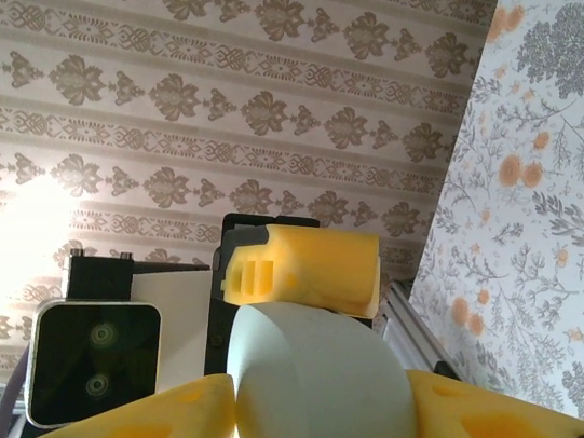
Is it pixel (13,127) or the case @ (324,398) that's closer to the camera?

The case @ (324,398).

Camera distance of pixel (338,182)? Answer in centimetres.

72.2 centimetres.

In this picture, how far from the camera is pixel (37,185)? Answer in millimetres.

662 millimetres.

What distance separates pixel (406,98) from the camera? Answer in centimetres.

68.7 centimetres.

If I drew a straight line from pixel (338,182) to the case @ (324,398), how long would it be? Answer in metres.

0.663 metres.

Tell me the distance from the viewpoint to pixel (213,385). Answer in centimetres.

8.3 centimetres.

